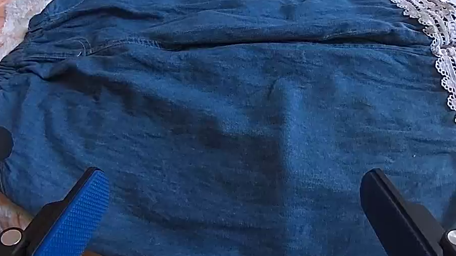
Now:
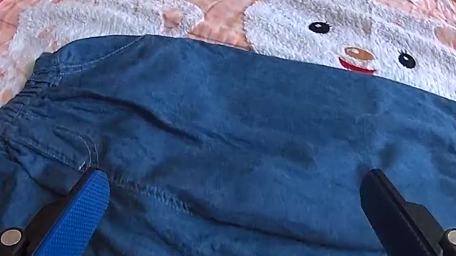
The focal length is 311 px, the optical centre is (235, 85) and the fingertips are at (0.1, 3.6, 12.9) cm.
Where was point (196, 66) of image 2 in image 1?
out of view
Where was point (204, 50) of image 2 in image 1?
out of view
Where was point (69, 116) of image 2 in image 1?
[63, 34]
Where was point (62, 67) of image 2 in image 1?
[52, 15]
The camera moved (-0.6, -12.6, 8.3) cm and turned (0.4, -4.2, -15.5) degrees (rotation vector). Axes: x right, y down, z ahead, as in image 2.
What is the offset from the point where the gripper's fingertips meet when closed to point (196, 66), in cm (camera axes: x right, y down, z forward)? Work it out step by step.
In image 1: out of view, so can't triangulate
Estimated depth ≈ 28.4 cm
Right of the camera = (x − centre x) × depth ÷ focal length = (196 − 235) × 28.4 ÷ 311 = -3.6 cm
Down from the camera = (y − centre y) × depth ÷ focal length = (66 − 85) × 28.4 ÷ 311 = -1.7 cm
Offset = (right, down, depth) − fingertips = (-3.6, -1.7, 28.4) − (0.1, 3.6, 12.9) = (-3.7, -5.3, 15.5) cm
Is that point where the fingertips would close? no
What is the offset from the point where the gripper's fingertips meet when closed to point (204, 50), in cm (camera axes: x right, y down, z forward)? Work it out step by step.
In image 1: out of view, so can't triangulate
Estimated depth ≈ 30.5 cm
Right of the camera = (x − centre x) × depth ÷ focal length = (204 − 235) × 30.5 ÷ 311 = -3.0 cm
Down from the camera = (y − centre y) × depth ÷ focal length = (50 − 85) × 30.5 ÷ 311 = -3.4 cm
Offset = (right, down, depth) − fingertips = (-3.0, -3.4, 30.5) − (0.1, 3.6, 12.9) = (-3.1, -7.0, 17.6) cm
Is that point where the fingertips would close? no
